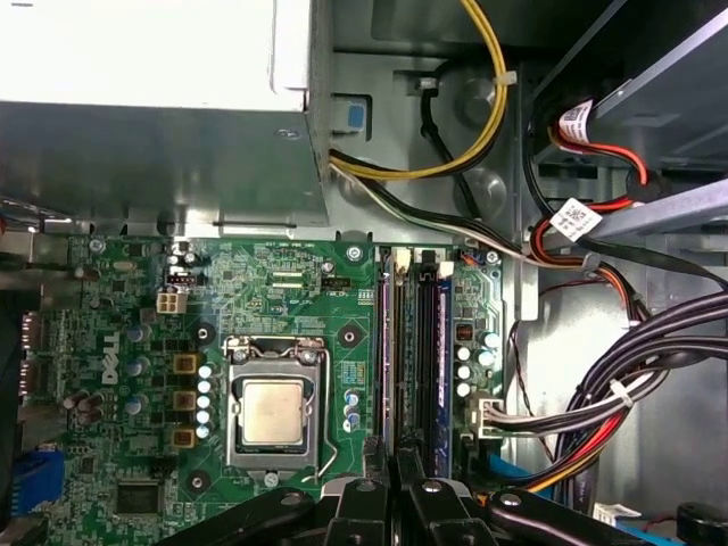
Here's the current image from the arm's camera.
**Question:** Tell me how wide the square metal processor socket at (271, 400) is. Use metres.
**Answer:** 0.030 metres

